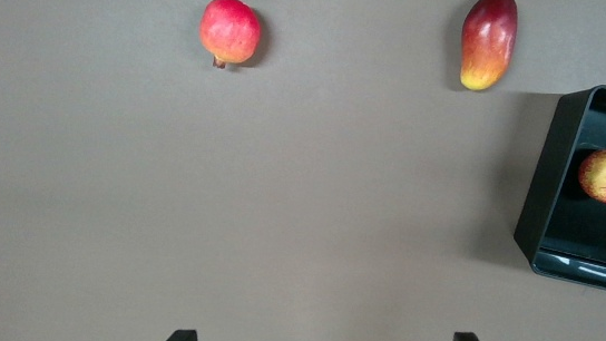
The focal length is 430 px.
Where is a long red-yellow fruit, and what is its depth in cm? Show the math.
Location: (490, 20)
Endpoints: (461, 36), (513, 43)
Apparent span = √((513 − 461)² + (43 − 36)²) = 52 px
Physical span ≈ 6.4 cm
Depth = focal length × physical span / apparent span = 430 × 6.4 / 52 = 52.9 cm
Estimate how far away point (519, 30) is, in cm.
57.9
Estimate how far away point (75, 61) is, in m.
0.609
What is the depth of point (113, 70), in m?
0.610
